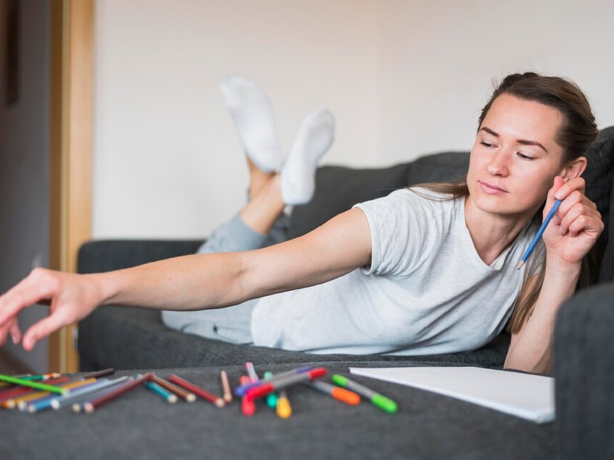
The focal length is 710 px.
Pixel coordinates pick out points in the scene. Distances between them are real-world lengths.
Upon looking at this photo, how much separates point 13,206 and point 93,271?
146 cm

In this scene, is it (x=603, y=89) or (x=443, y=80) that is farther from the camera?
(x=443, y=80)

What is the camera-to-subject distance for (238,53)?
274 cm

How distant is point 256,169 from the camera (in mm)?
2112

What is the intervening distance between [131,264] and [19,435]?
154cm

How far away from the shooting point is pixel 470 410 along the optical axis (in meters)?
0.81

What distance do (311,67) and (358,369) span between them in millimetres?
2085

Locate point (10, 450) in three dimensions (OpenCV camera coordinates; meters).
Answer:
(-0.27, 0.20, 0.65)

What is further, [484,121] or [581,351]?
[484,121]

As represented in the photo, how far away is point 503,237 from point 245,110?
0.98 metres

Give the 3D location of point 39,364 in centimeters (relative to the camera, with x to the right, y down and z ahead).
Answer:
(-107, 54, 286)

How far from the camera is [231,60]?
273cm

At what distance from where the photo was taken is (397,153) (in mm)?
2819

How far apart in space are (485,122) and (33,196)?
2.18 m

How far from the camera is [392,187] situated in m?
1.98

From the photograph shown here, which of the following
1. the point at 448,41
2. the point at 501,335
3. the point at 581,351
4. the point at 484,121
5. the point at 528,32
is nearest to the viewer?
the point at 581,351

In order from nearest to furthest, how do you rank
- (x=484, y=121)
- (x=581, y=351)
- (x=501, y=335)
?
(x=581, y=351)
(x=484, y=121)
(x=501, y=335)

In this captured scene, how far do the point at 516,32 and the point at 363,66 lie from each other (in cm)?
96

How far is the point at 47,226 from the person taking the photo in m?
2.72

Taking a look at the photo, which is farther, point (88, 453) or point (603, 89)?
point (603, 89)

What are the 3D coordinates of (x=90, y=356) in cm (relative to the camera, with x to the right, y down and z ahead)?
(-64, 37, 211)

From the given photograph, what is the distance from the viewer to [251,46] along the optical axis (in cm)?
277

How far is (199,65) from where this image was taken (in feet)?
8.75
